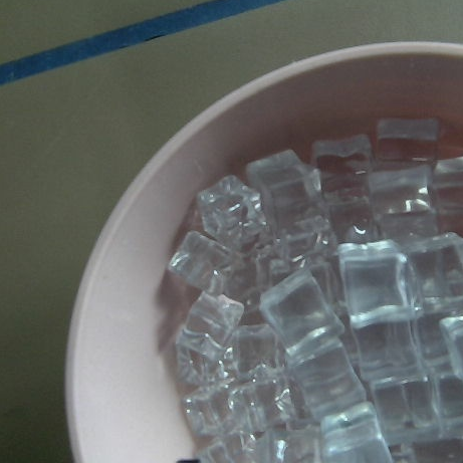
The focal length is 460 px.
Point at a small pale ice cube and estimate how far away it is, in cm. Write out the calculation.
Position in the image: (295, 307)
Opposite edges: (281, 283), (317, 344)
Size in the image = √((317 − 281)² + (344 − 283)²) = 71 px
Actual size ≈ 2.7 cm
Depth = focal length × actual size / size in the image = 460 × 2.7 / 71 = 17.5 cm
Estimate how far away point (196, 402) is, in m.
0.186
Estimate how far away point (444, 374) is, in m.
0.173
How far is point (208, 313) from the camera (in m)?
0.182
